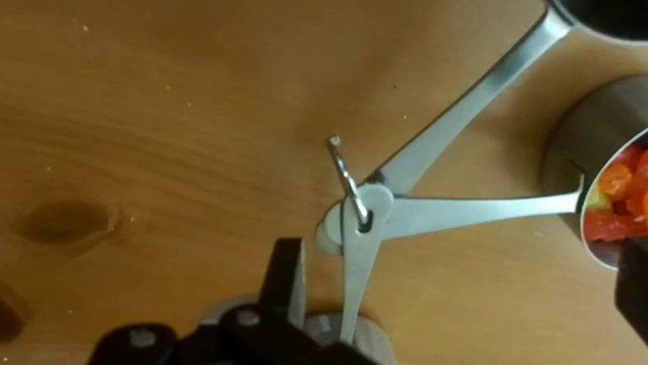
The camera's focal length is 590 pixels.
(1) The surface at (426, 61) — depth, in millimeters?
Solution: 203
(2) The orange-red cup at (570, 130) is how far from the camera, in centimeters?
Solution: 21.7
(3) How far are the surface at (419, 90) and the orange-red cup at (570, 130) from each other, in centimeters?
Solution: 6.1
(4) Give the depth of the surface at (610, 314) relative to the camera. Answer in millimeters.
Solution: 291
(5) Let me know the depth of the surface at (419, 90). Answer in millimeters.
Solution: 209
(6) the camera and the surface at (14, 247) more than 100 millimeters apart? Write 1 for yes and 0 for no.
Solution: 1
